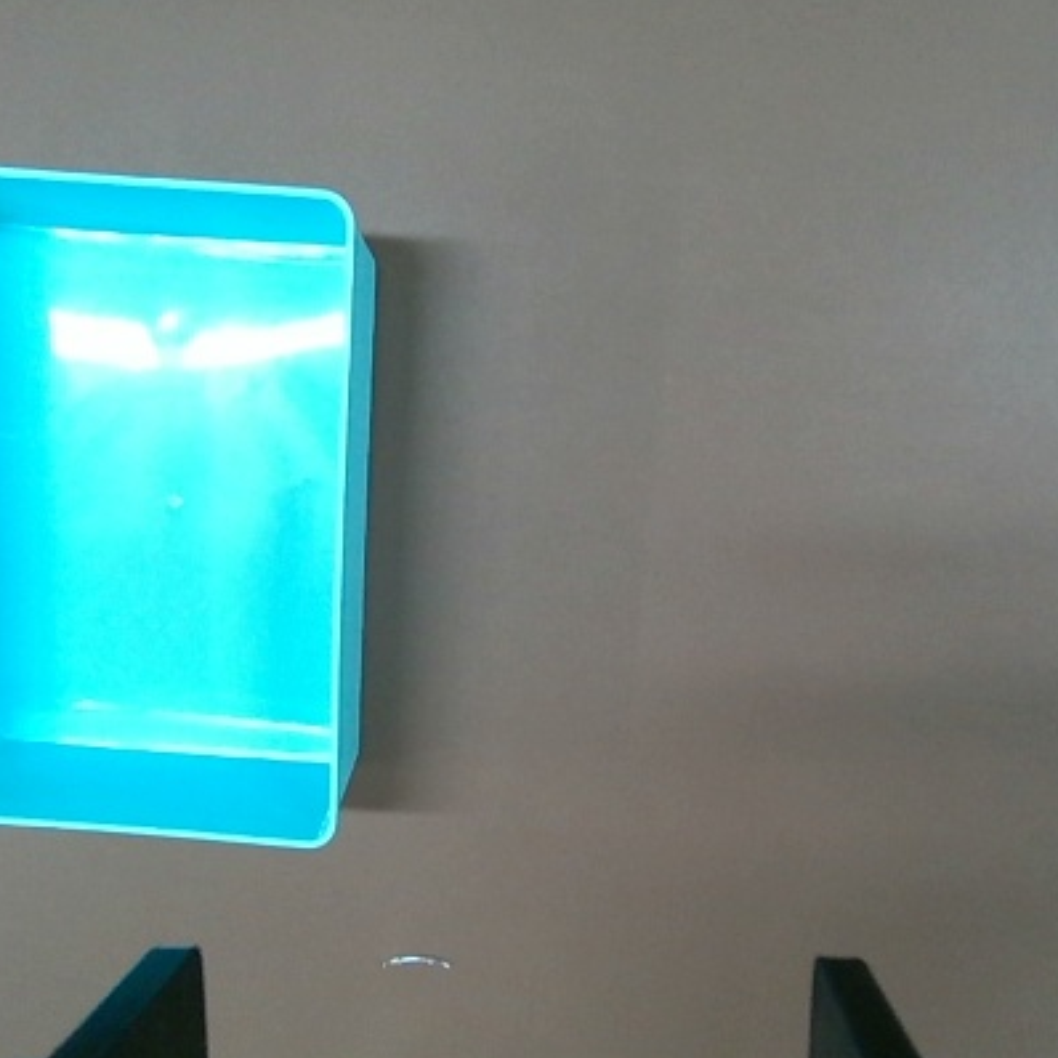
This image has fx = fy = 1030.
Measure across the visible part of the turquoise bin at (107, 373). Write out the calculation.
Physical size: about 31.8 cm
Edges: (82, 827), (106, 176)
Size in pixels = sqrt((106 - 82)^2 + (827 - 176)^2) = 651 px
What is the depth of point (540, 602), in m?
0.61
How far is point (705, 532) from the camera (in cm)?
60.0
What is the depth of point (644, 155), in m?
0.56
